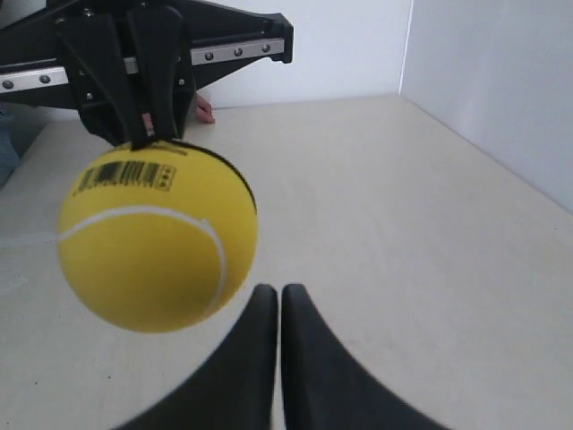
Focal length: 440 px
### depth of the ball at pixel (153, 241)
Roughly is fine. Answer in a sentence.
Along the camera's viewing axis, the ball at pixel (153, 241) is 12 centimeters out.

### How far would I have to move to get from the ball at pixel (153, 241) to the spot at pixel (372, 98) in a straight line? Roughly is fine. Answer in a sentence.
The distance separating the ball at pixel (153, 241) and the spot at pixel (372, 98) is roughly 88 centimeters.

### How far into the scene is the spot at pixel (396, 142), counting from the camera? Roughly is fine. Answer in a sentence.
Looking through the camera, the spot at pixel (396, 142) is about 73 centimeters away.

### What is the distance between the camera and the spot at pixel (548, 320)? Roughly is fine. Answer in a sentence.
The spot at pixel (548, 320) has a depth from the camera of 37 centimeters.

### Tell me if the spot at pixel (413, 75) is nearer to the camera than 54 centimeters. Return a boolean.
false

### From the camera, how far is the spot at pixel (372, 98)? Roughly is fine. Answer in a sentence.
The range from the camera to the spot at pixel (372, 98) is 94 centimeters.

